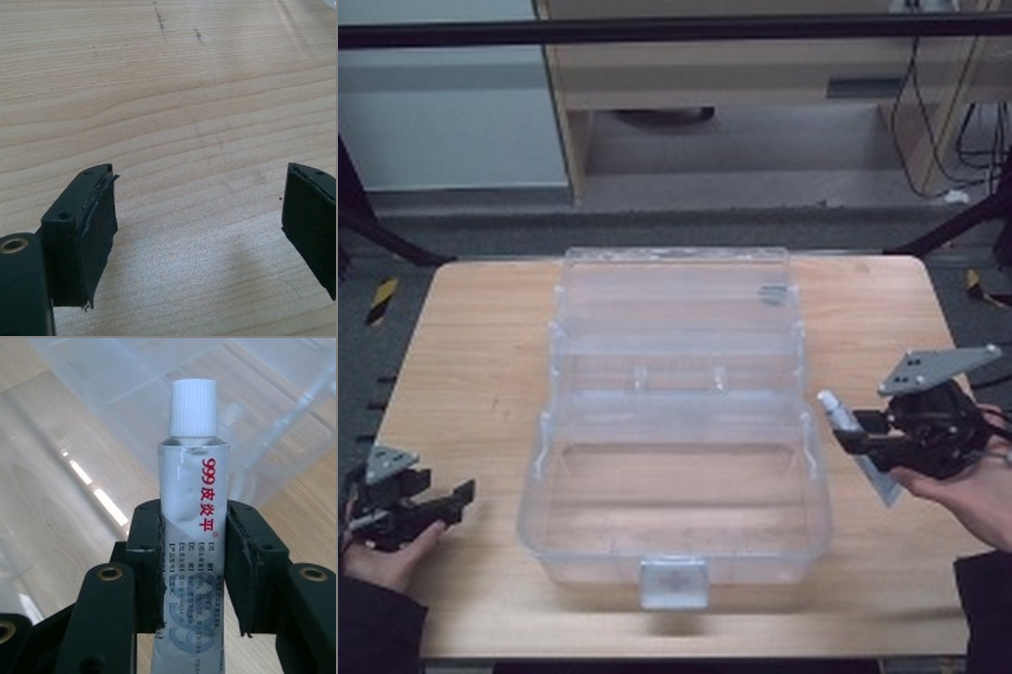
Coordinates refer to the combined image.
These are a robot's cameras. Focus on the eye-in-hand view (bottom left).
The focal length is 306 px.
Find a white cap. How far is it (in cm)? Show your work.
Pixel: (192, 405)
Edges: (193, 379), (193, 436)
Apparent span = 436 - 379 = 57 px
Actual span ~ 1.6 cm
Distance = focal length * actual span / apparent span = 306 * 1.6 / 57 = 8.6 cm
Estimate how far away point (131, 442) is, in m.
0.342
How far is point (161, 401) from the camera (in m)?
0.372
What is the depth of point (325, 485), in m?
0.328
